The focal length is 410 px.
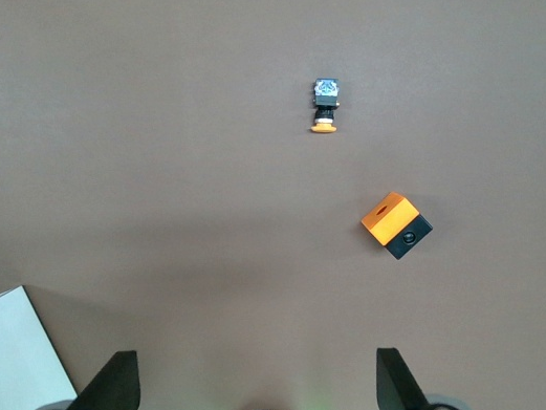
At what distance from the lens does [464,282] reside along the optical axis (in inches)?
26.44

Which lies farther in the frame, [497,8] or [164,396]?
[164,396]

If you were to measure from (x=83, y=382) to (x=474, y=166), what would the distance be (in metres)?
0.769

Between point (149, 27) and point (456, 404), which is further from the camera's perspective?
point (456, 404)

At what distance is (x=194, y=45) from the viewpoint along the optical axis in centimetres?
62.8

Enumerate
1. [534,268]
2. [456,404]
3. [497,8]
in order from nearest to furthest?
[497,8]
[534,268]
[456,404]

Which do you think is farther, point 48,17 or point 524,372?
point 524,372

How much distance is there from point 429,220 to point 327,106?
25.0cm

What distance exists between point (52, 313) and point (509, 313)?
788mm

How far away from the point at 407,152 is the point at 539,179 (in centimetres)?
22.1

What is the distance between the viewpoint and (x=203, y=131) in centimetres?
64.9

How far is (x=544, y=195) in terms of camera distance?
643 millimetres

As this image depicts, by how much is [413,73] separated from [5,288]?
2.509ft

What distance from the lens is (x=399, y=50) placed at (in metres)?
0.616

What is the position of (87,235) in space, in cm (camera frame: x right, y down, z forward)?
(-30.9, 5.1, 68.3)

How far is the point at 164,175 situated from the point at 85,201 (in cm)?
14.0

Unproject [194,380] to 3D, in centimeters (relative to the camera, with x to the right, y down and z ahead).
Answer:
(-14.0, 31.2, 72.0)

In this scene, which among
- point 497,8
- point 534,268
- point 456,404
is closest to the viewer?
point 497,8

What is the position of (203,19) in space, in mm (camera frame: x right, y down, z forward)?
(-105, -283, 621)

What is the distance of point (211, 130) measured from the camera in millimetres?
648

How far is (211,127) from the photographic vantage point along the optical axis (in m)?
0.647

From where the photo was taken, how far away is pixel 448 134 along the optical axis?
633 mm

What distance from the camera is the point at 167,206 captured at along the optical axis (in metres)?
0.670
